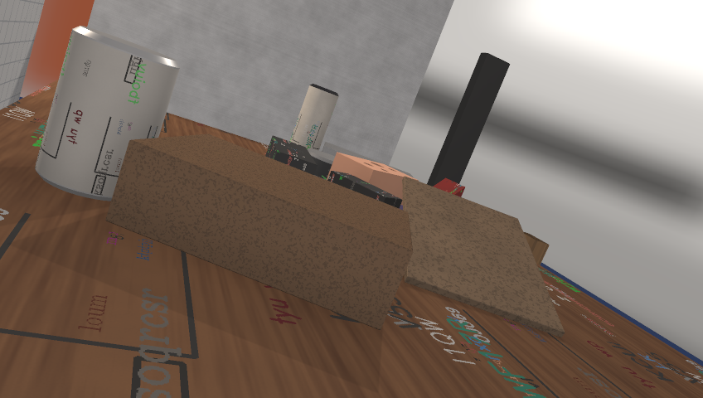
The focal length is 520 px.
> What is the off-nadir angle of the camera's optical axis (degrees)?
Approx. 80 degrees
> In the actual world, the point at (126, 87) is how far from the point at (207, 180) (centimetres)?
Approx. 9.1 cm
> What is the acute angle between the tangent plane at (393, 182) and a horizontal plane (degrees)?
Approx. 90 degrees
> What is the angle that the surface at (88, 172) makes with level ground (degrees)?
Approx. 90 degrees
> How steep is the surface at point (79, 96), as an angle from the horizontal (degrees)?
Approx. 90 degrees
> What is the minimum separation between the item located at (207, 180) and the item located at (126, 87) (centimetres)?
Approx. 1.0 cm
